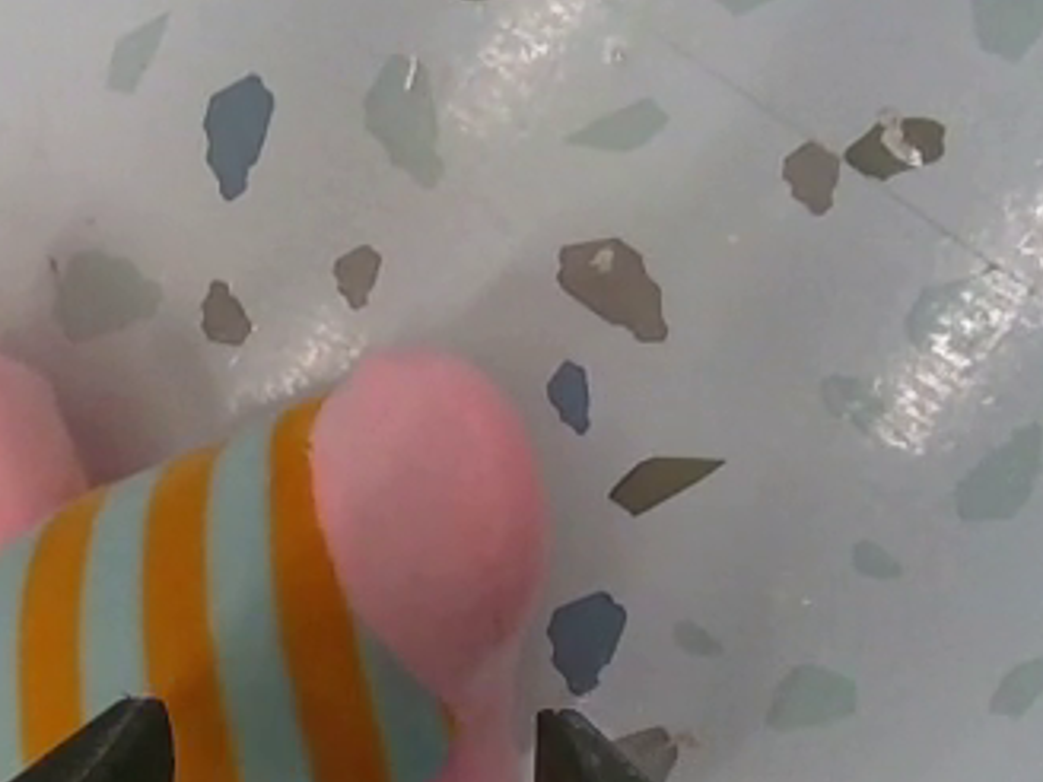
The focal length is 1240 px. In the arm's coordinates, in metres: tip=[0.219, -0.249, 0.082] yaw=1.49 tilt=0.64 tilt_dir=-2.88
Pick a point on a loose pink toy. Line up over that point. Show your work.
Loose pink toy: at (176, 672)
Where the gripper would land: (362, 708)
Gap right in the picture ≈ -0.024 m
Gap up in the picture ≈ 0.002 m
Picture right, in the arm's axes = (cos(yaw), sin(yaw)) = (cos(1.49), sin(1.49)) = (0.081, 0.997)
Picture up, in the arm's axes = (-sin(yaw), cos(yaw)) = (-0.997, 0.081)
Move = gap right · picture right + gap up · picture up = -0.024 · (0.081, 0.997) + 0.002 · (-0.997, 0.081) = (-0.004, -0.024) m
Goal = tip + move = (0.219, -0.249) + (-0.004, -0.024) = (0.215, -0.273) m
Length of the move = √((-0.004)² + (-0.024)²) = 0.024 m
Lined up before moving (within 0.02 m)? 0.024 ≥ 0.02, so no
